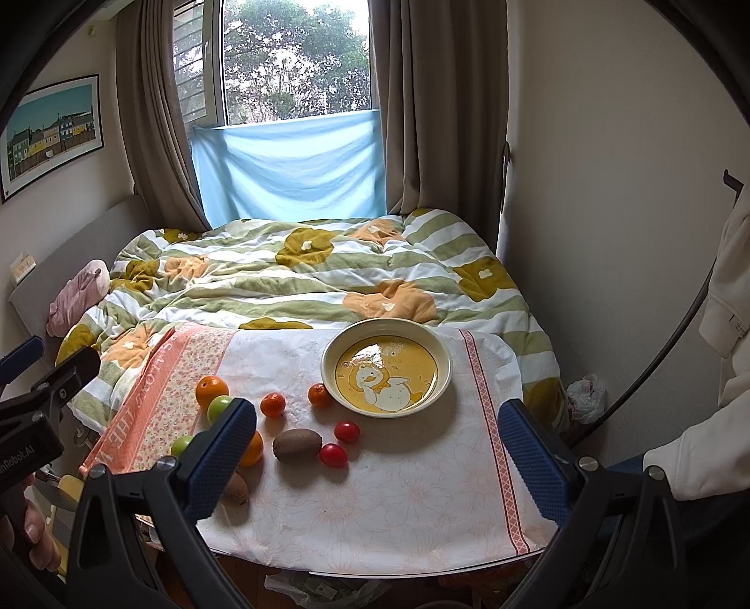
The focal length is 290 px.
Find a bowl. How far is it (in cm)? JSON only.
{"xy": [402, 328], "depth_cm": 50.3}
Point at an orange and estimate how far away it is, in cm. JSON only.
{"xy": [209, 388], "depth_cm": 37.8}
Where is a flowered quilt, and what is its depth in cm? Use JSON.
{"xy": [423, 267], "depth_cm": 96.2}
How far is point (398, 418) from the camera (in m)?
0.393
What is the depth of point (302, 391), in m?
0.430
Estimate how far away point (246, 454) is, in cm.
30.9
